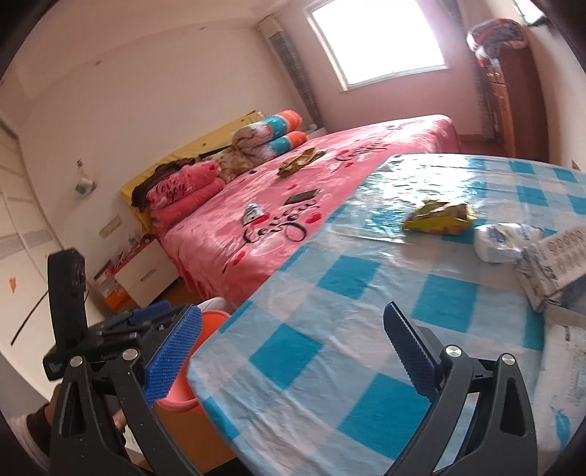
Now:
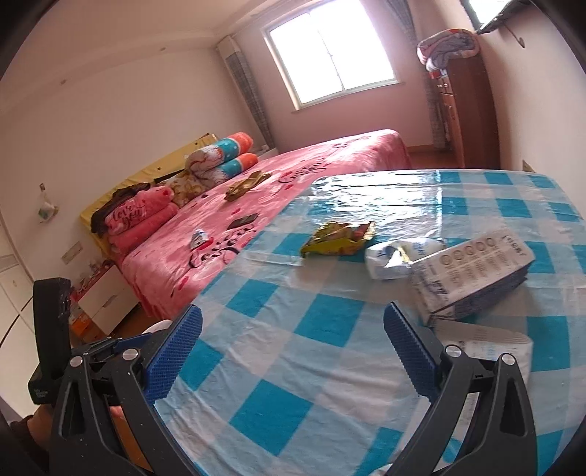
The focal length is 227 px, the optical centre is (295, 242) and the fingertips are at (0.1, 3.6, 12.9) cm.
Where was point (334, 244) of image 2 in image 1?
[439, 221]
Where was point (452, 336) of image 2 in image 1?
[559, 321]
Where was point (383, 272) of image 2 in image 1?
[493, 254]
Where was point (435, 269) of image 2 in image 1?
[545, 254]
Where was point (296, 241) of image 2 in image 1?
[388, 217]
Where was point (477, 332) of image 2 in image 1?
[574, 318]
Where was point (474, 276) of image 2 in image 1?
[572, 265]
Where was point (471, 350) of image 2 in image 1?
[572, 336]
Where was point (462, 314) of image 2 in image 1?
[565, 301]
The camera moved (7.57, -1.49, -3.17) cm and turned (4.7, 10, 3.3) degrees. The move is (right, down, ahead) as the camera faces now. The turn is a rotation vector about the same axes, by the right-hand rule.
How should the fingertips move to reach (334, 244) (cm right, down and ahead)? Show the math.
In image 1: (439, 221)
Lens distortion: too large to triangulate
Estimated depth ≈ 28.2 cm
Right of the camera = (x - centre x) * depth / focal length = (334 - 295) * 28.2 / 227 = 4.8 cm
Down from the camera = (y - centre y) * depth / focal length = (244 - 242) * 28.2 / 227 = 0.2 cm
Offset = (right, down, depth) - fingertips = (4.8, 0.2, 28.2) - (0.1, 3.6, 12.9) = (4.7, -3.4, 15.3) cm
If I closed now, would that point be between the fingertips? no
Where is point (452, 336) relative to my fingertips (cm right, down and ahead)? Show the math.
In image 1: (559, 321)
Lens distortion: too large to triangulate
Estimated depth ≈ 13.2 cm
Right of the camera ≈ 12.2 cm
Down from the camera ≈ 7.3 cm
Offset = (right, down, depth) - fingertips = (12.2, 7.3, 13.2) - (0.1, 3.6, 12.9) = (12.1, 3.7, 0.3) cm
If I closed now, would that point be between the fingertips? no
